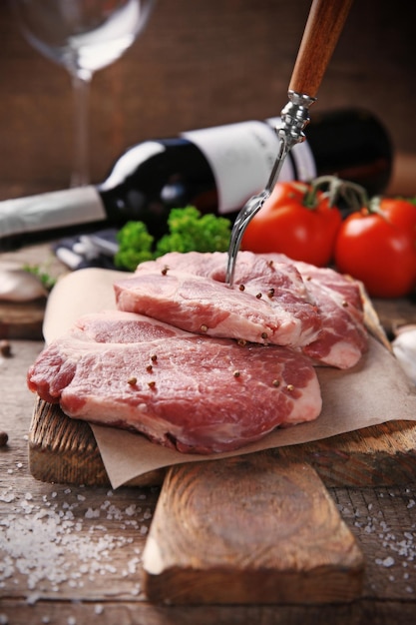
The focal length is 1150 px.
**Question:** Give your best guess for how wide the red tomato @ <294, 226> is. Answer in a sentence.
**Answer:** From the image, the width of the red tomato @ <294, 226> is estimated at 69 millimeters.

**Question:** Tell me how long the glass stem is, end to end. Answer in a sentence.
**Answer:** At its longest, the glass stem measures roughly 108 millimeters.

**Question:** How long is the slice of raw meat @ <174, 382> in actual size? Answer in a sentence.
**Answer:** Along its longest axis, the slice of raw meat @ <174, 382> measures 167 millimeters.

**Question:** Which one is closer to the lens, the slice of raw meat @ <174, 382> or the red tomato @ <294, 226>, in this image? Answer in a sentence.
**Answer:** For the slice of raw meat @ <174, 382> versus the red tomato @ <294, 226>, closer to the camera is the slice of raw meat.

